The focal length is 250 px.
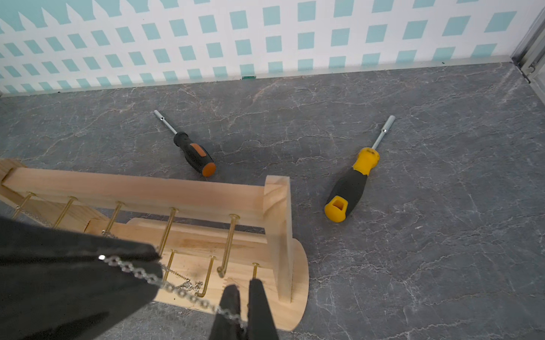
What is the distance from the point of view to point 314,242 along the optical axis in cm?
32.0

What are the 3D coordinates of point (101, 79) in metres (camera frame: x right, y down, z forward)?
(-0.426, -0.210, 0.568)

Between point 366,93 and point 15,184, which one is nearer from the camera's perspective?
point 15,184

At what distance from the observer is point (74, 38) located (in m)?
0.49

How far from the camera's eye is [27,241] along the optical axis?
0.05m

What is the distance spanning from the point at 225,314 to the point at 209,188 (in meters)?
0.08

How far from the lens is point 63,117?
494 mm

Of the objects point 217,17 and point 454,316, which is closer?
point 454,316

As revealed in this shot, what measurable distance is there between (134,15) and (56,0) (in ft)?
0.51

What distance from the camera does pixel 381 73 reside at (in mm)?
483

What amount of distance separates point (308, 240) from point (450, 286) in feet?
0.47

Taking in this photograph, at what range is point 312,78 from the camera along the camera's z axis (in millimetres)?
492

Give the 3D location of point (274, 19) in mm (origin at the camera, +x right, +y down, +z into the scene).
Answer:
(0, -260, 464)

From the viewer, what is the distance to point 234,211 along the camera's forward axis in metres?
0.15

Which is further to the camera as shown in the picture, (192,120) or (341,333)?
(192,120)

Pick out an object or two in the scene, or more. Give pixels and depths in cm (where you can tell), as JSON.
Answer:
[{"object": "jewelry display stand", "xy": [198, 195], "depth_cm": 15.2}, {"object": "orange-black nut driver", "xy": [194, 154], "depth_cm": 37.0}, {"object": "silver chain necklace", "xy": [194, 297]}]

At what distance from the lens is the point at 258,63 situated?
530mm

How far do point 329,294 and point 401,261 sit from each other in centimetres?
8.7
